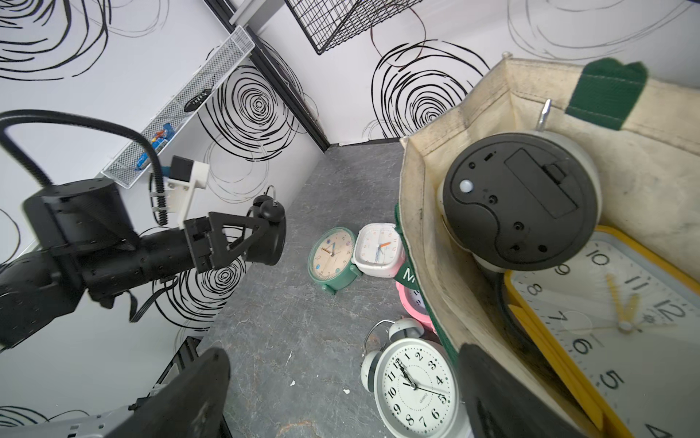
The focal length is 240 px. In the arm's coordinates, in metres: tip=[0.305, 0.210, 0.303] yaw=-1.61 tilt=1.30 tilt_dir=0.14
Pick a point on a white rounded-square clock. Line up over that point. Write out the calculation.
White rounded-square clock: pixel (377, 254)
Where the gripper would land: (488, 437)
Error right in the image ≈ -0.090 m
Error up in the image ≈ 0.241 m
Image right, in the arm's axes = (cos(yaw), sin(yaw)) = (cos(-1.61), sin(-1.61)) = (-0.039, -0.999)
Image up, in the arm's axes = (-sin(yaw), cos(yaw)) = (0.999, -0.039)
Move = error right · image right + error up · image up = -0.090 · (-0.039, -0.999) + 0.241 · (0.999, -0.039) = (0.244, 0.081) m
Target = tip + move = (0.305, 0.210) + (0.244, 0.081) = (0.549, 0.291) m
Distance to move = √(0.244² + 0.081²) = 0.257 m
Lined up to begin with (within 0.02 m)? 0.257 ≥ 0.02, so no
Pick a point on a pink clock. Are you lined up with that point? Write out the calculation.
Pink clock: pixel (412, 298)
Where the gripper would land: (488, 437)
Error right in the image ≈ -0.045 m
Error up in the image ≈ 0.151 m
Image right, in the arm's axes = (cos(yaw), sin(yaw)) = (cos(-1.61), sin(-1.61)) = (-0.039, -0.999)
Image up, in the arm's axes = (-sin(yaw), cos(yaw)) = (0.999, -0.039)
Move = error right · image right + error up · image up = -0.045 · (-0.039, -0.999) + 0.151 · (0.999, -0.039) = (0.153, 0.039) m
Target = tip + move = (0.305, 0.210) + (0.153, 0.039) = (0.458, 0.249) m
Distance to move = √(0.153² + 0.039²) = 0.158 m
Lined up (within 0.02 m)? 0.158 ≥ 0.02, so no
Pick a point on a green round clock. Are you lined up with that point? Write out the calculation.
Green round clock: pixel (334, 271)
Where the gripper would land: (488, 437)
Error right in the image ≈ -0.189 m
Error up in the image ≈ 0.245 m
Image right, in the arm's axes = (cos(yaw), sin(yaw)) = (cos(-1.61), sin(-1.61)) = (-0.039, -0.999)
Image up, in the arm's axes = (-sin(yaw), cos(yaw)) = (0.999, -0.039)
Move = error right · image right + error up · image up = -0.189 · (-0.039, -0.999) + 0.245 · (0.999, -0.039) = (0.252, 0.179) m
Target = tip + move = (0.305, 0.210) + (0.252, 0.179) = (0.557, 0.389) m
Distance to move = √(0.252² + 0.179²) = 0.309 m
Lined up (within 0.02 m)? 0.309 ≥ 0.02, so no
